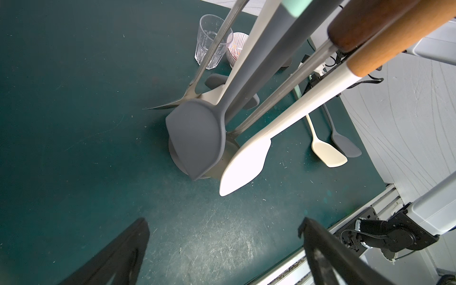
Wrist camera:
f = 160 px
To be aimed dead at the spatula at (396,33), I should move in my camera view up.
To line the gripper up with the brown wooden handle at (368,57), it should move 7 centimeters to the right and 9 centimeters up.
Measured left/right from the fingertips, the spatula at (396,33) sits 7 centimeters to the right.
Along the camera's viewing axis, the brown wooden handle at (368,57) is 8 centimeters out.
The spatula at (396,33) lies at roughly 7 centimeters from the camera.
